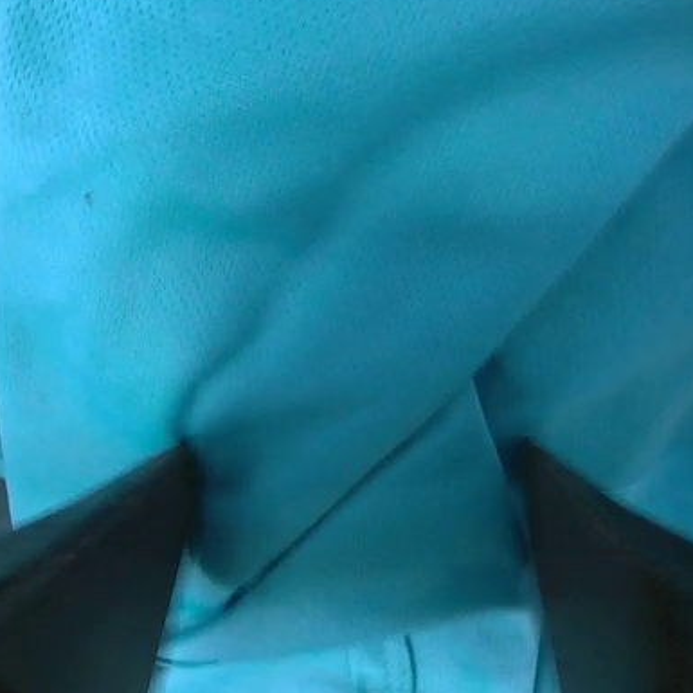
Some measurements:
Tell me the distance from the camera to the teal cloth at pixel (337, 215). 11.5 cm.
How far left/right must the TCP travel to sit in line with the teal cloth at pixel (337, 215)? Left: 0.2 cm.
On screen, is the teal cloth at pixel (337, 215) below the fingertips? No.
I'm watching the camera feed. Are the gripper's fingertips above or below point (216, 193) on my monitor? Below.
